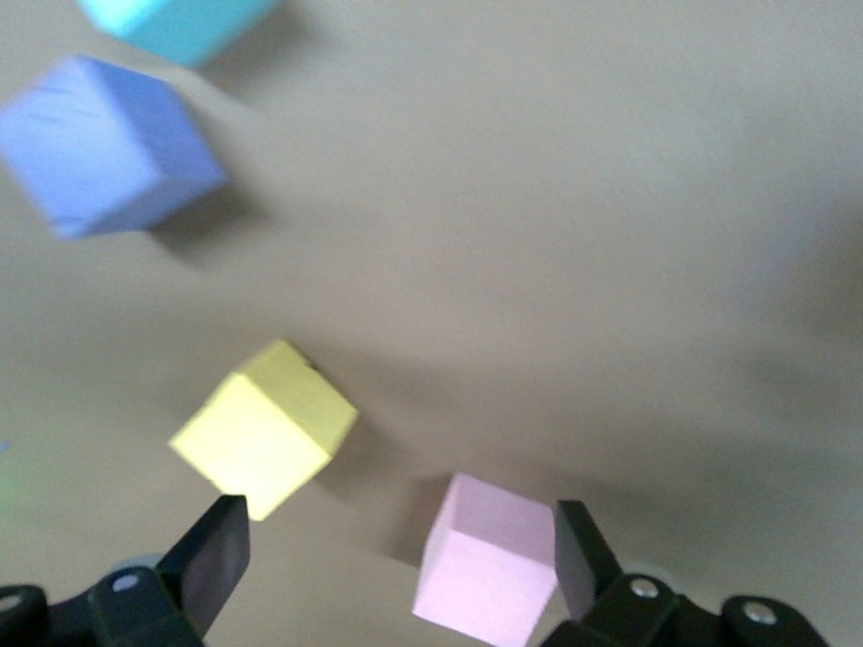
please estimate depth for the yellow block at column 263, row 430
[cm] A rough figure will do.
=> 26cm
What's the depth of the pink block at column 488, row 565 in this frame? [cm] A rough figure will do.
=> 26cm
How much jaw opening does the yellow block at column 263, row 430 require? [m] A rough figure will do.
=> 0.08m
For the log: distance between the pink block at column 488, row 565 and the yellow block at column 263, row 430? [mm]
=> 131mm
